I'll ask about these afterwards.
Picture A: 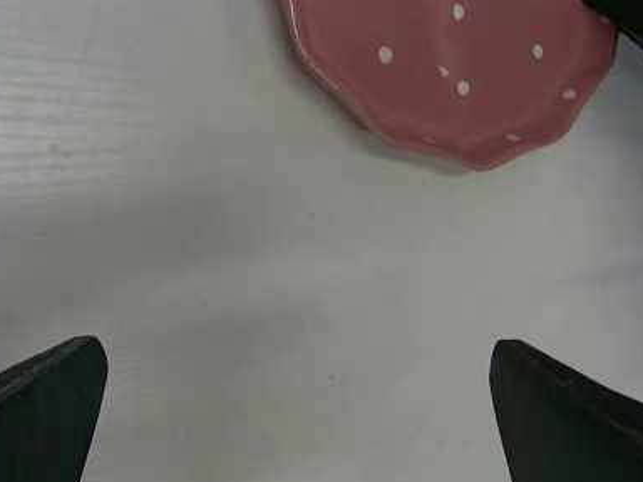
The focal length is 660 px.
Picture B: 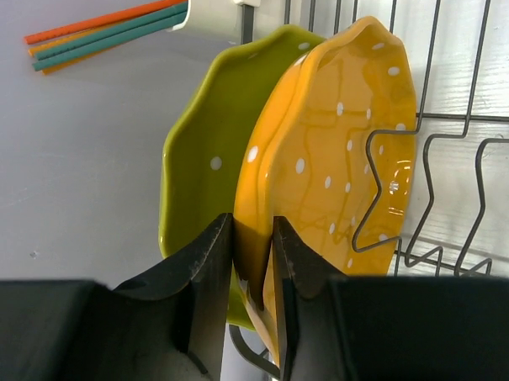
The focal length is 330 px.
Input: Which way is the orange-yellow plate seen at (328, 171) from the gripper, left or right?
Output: Right
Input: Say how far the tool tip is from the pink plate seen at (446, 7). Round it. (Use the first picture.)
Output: 21 cm
